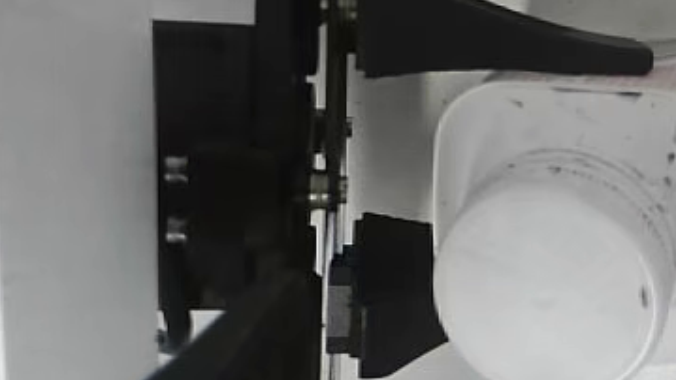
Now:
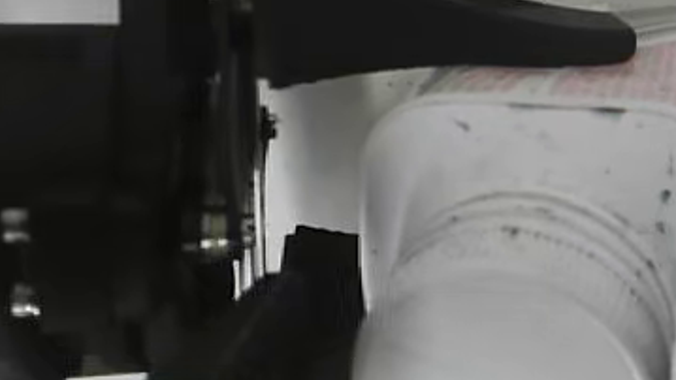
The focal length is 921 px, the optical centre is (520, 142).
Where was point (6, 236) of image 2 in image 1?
[167, 177]
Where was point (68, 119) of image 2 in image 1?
[215, 93]
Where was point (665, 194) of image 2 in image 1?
[671, 156]
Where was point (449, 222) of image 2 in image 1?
[506, 168]
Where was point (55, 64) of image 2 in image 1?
[206, 52]
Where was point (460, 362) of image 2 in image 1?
[515, 262]
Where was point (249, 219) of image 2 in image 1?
[342, 181]
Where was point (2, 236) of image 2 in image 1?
[162, 178]
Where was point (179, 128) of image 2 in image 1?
[294, 107]
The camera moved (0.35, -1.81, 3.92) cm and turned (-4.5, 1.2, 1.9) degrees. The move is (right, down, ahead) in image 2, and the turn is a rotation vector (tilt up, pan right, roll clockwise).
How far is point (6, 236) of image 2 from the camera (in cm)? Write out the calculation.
Same point in image 1: (167, 177)
Lens distortion: small
With the camera's turn undone = (167, 177) rotated by (4.5, -1.2, -1.9) degrees = (145, 117)
Parallax in x = 145 - 6 = 139 px
Pixels from centre = 145 - 520 = -375 px
Depth = (focal length * move right - pixels from centre * move ahead) / parallax = (921 * 0.35 - (-375) * 3.92) / 139 = (322.35 - (-1470)) / 139 = 1792.35 / 139 = 12.9 cm
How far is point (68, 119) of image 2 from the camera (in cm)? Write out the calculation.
Same point in image 1: (215, 93)
Lens distortion: small
With the camera's turn undone = (215, 93) rotated by (4.5, -1.2, -1.9) degrees = (189, 30)
Parallax in x = 189 - 68 = 121 px
Pixels from centre = 189 - 520 = -331 px
Depth = (focal length * move right - pixels from centre * move ahead) / parallax = (921 * 0.35 - (-331) * 3.92) / 121 = (322.35 - (-1297.52)) / 121 = 1619.87 / 121 = 13.4 cm
